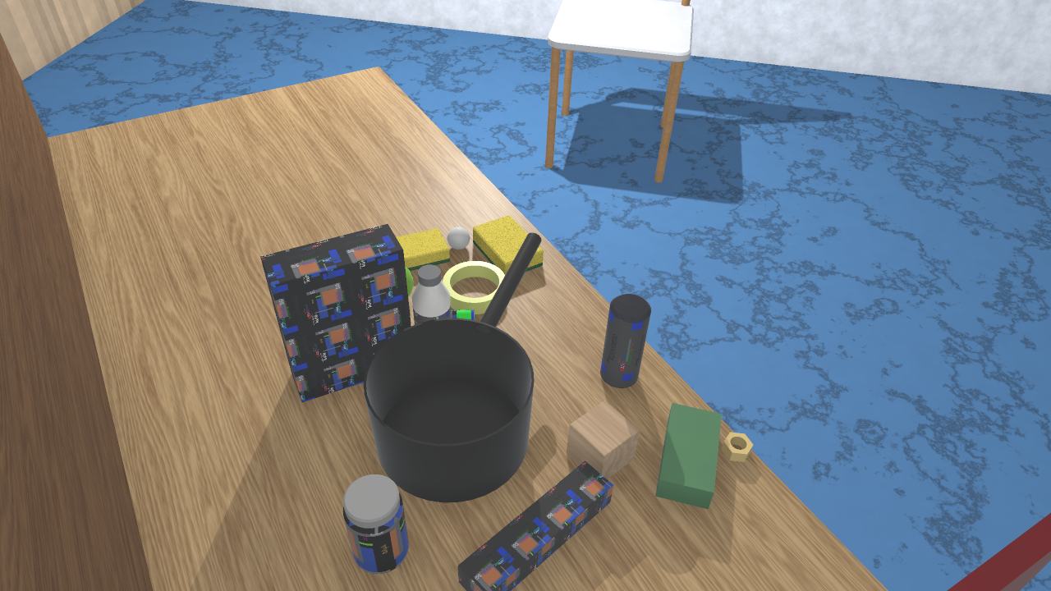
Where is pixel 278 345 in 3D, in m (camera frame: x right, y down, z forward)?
(-0.353, 0.071, 1.068)

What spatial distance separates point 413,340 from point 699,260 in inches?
57.25

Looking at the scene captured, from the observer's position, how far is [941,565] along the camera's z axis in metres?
1.526

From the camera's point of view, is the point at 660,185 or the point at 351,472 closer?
the point at 351,472

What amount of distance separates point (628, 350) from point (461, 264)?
0.334m

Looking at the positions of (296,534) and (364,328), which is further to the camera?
(364,328)

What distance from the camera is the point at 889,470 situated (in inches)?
66.78

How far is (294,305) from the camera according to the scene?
34.82 inches

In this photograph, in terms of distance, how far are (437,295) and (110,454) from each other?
1.384 feet

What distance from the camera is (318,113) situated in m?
1.563

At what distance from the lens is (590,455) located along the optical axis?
2.936 feet

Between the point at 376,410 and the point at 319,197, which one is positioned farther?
the point at 319,197

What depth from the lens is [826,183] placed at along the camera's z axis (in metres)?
2.571

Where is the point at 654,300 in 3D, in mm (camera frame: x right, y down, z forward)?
(364, 13, 2101)

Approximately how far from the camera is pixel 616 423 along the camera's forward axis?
0.906 m

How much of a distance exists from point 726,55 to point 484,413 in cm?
275.6

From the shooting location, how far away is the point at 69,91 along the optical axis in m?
2.891
